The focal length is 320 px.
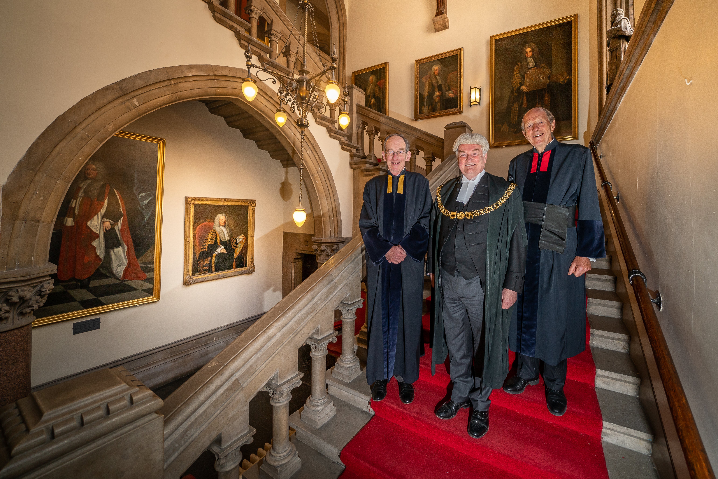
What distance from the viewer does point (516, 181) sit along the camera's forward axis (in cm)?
210

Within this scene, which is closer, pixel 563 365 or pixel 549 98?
pixel 563 365

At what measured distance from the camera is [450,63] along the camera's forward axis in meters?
6.92

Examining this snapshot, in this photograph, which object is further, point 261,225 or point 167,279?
point 261,225

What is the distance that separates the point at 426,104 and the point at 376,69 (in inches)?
68.2

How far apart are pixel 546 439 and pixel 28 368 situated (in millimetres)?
4119

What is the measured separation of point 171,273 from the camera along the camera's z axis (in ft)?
19.0

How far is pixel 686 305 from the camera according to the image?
1302 mm

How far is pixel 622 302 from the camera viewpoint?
2576 mm

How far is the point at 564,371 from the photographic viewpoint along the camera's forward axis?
6.14 ft

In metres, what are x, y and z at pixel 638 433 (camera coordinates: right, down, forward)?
(1.38, 0.96, 1.56)

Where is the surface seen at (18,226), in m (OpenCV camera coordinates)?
(-2.97, -0.12, 2.76)

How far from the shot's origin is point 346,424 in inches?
78.4

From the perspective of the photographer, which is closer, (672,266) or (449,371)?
(672,266)

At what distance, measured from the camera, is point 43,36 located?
2.79 m

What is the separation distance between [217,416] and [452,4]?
850 centimetres

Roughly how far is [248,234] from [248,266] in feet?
2.35

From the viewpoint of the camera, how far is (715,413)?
1.03 metres

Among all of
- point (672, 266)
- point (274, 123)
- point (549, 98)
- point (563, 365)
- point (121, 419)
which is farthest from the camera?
point (549, 98)

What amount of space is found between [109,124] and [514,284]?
3.90 metres

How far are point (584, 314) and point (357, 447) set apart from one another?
1540 mm

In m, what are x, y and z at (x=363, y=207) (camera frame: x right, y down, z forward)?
(0.03, -0.22, 2.22)

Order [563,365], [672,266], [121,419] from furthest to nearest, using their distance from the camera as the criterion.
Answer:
[563,365], [672,266], [121,419]
